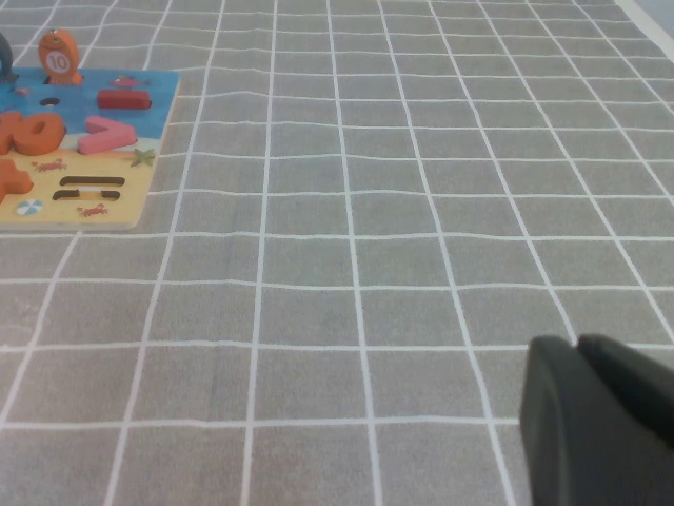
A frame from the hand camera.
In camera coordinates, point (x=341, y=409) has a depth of 260 mm.
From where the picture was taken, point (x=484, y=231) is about 350 mm away.
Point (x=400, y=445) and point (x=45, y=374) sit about 153 mm from each other.
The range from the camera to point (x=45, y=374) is 275 mm.
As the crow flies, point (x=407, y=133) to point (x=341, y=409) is 229 mm.
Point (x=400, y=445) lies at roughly 248 mm from the camera.
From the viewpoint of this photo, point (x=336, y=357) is 280 mm away.
